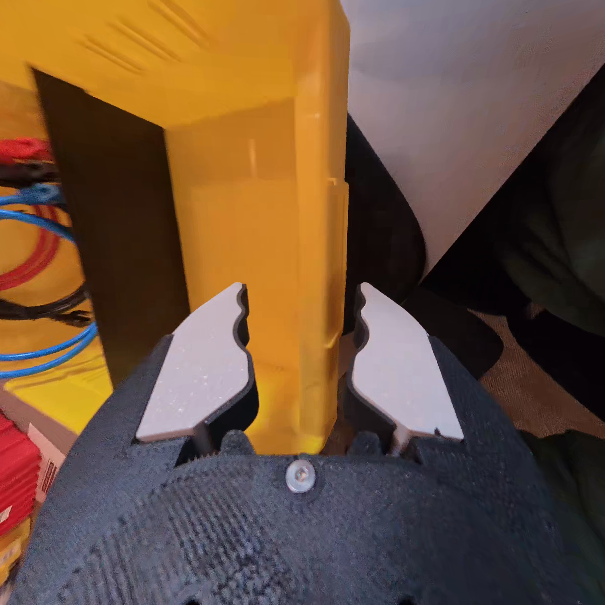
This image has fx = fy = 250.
Question: What's the depth to the point at (46, 41)? (Unit: mm)
Answer: 109

Question: Determine whether the point at (571, 118) is positioned farther from the camera than the point at (25, 23). Answer yes or no.
Answer: yes

Question: Does the point at (353, 424) lie beyond 160 millimeters of the camera? Answer yes or no.
Answer: no

Question: Checking: how far is the point at (294, 554) from my camera right now? (Unit: mm)
Answer: 41

Question: Given 300 millimeters, is the point at (265, 52) nearer the camera than that? Answer yes or no.
Answer: yes

